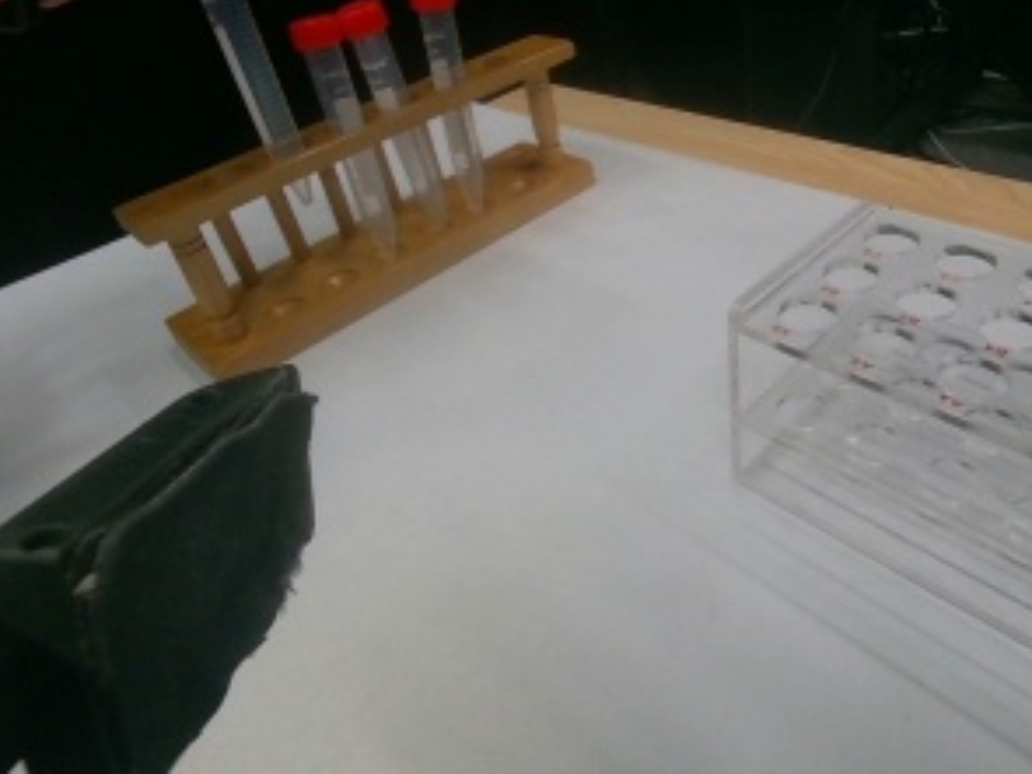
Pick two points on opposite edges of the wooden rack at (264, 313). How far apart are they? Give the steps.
Actual size ≈ 21.6 cm
Edges: (191, 287), (559, 133)
Size in pixels = √((559 - 191)² + (287 - 133)²) = 399 px
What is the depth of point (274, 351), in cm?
35.5
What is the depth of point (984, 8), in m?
1.799
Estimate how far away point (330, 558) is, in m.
0.262
